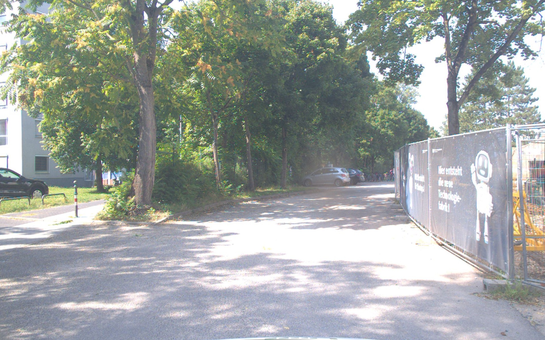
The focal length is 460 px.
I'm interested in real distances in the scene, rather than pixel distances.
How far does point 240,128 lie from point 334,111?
563 cm

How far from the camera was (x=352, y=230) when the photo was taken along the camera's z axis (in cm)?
1102

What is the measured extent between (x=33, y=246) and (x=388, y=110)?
58.4 metres

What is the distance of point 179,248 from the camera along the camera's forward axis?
347 inches

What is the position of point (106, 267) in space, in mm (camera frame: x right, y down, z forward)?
(-2573, 1441, 7145)

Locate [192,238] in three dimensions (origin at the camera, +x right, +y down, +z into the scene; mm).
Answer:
(-1748, 1431, 10100)

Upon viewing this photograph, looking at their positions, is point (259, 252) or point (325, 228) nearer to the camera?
point (259, 252)

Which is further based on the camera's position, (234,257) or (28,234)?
(28,234)

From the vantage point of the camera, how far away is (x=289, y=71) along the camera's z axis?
23332mm

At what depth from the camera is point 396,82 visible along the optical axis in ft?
57.5

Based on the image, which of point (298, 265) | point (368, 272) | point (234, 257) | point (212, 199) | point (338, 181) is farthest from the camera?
point (338, 181)

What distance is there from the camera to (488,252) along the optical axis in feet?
21.2

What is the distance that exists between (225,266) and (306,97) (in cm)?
1715

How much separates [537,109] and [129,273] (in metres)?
69.6

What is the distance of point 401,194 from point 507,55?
5.52 meters

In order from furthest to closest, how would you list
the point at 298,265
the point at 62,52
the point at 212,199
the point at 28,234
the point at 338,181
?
1. the point at 338,181
2. the point at 212,199
3. the point at 62,52
4. the point at 28,234
5. the point at 298,265

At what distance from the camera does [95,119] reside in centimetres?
1304

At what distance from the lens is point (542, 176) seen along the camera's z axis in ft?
52.1

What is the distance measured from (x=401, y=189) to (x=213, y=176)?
282 inches

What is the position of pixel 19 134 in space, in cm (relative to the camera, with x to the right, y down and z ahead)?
(-2178, -293, 3964)

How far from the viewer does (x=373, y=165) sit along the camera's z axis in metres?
65.5

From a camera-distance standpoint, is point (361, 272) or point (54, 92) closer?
point (361, 272)

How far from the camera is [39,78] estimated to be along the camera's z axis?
1229 cm
